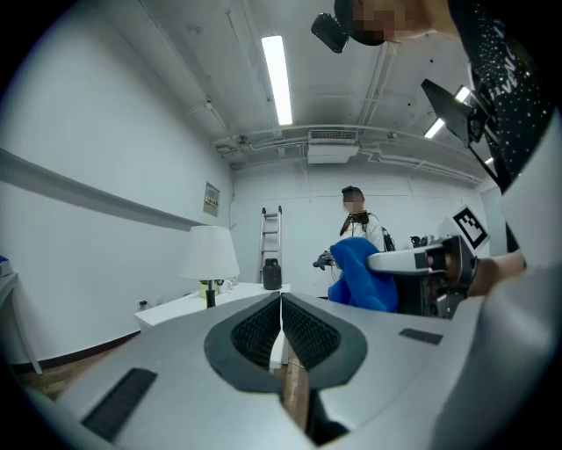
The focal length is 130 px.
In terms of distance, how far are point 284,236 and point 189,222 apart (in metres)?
1.737

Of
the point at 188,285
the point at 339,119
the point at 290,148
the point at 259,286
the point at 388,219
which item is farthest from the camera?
the point at 290,148

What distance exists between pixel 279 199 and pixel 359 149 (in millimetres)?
1944

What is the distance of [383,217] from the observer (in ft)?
7.962

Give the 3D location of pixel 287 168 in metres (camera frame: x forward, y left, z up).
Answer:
(2.868, -0.174, 1.316)

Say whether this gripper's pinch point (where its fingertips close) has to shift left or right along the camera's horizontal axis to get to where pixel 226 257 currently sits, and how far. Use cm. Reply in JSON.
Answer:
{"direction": "left", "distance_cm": 18.5}

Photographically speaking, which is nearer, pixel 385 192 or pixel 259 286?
pixel 259 286

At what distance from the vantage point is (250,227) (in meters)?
2.780

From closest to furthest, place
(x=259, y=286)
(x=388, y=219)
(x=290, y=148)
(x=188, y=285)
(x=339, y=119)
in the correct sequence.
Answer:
(x=259, y=286)
(x=188, y=285)
(x=339, y=119)
(x=388, y=219)
(x=290, y=148)

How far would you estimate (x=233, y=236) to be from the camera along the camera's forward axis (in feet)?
9.148

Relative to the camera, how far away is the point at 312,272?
8.171ft

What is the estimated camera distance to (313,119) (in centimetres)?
212.5

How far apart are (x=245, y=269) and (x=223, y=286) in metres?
1.938

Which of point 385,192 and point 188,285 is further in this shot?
point 385,192

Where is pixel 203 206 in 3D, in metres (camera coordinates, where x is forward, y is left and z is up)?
(2.041, 1.286, 0.324)

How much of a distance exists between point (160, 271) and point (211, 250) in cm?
165.2

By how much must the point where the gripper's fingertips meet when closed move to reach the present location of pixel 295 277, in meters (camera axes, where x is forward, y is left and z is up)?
(2.399, -0.298, -0.954)

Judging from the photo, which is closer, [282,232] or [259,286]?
[259,286]

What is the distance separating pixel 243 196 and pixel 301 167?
4.819 ft

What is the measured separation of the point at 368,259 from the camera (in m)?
0.157

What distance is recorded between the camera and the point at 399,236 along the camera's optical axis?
7.542 feet

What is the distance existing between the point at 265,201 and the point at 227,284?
87.83 inches

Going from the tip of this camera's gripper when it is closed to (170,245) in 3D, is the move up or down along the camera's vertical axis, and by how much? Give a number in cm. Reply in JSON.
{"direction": "down", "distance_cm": 21.1}

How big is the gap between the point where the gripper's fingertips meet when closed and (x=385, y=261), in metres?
0.126

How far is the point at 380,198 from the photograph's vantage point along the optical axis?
2489mm

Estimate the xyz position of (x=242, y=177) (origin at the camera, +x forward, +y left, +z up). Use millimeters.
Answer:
(3005, 885, 1153)

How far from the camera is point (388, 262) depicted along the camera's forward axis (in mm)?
133
